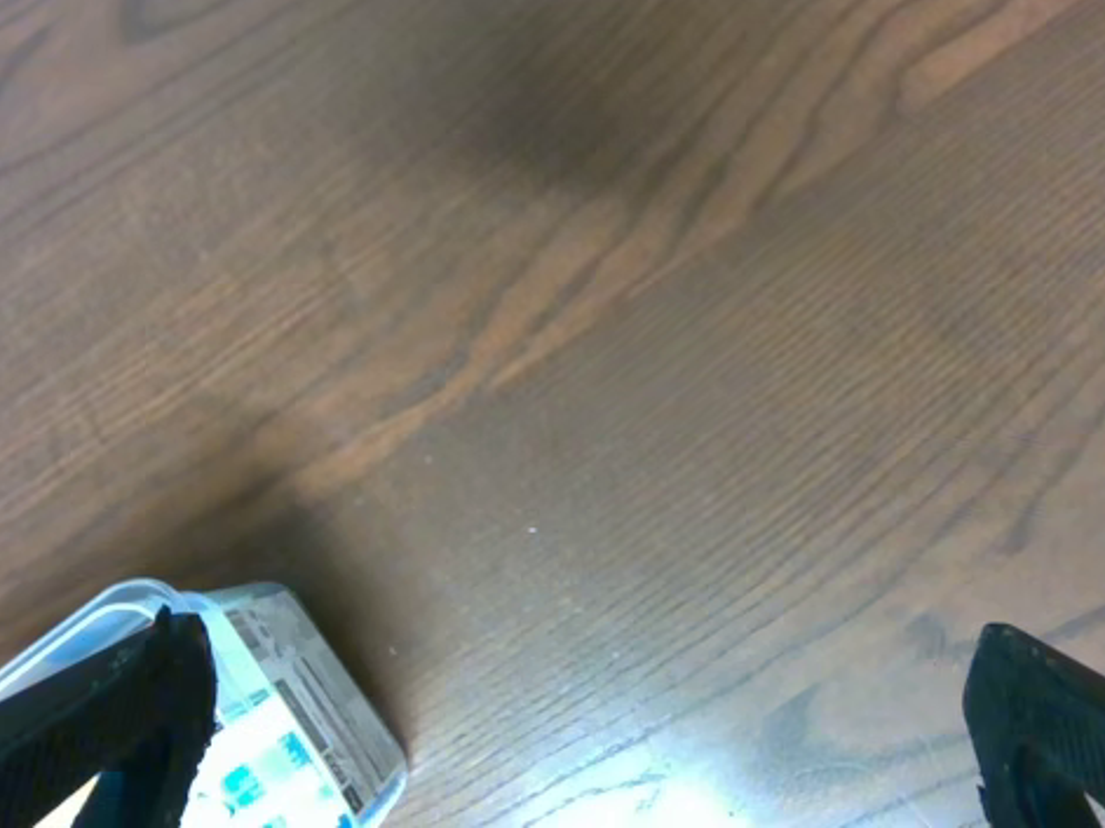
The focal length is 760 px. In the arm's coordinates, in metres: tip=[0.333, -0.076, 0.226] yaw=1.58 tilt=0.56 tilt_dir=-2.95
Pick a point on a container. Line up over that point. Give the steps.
Container: at (301, 768)
Spot straight below the gripper: (652, 549)
Error right in the image ≈ -0.126 m
Error up in the image ≈ -0.076 m
Image right, in the arm's axes = (cos(yaw), sin(yaw)) = (cos(1.58), sin(1.58)) = (-0.009, 1.000)
Image up, in the arm's axes = (-sin(yaw), cos(yaw)) = (-1.000, -0.009)
Move = error right × image right + error up × image up = -0.126 × (-0.009, 1.000) + (-0.076) × (-1.000, -0.009) = (0.077, -0.125) m
Target = tip + move = (0.333, -0.076) + (0.077, -0.125) = (0.410, -0.201) m
Length of the move = √(0.077² + (-0.125)²) = 0.147 m
Lined up before the move (within 0.02 m)? 0.147 ≥ 0.02, so no
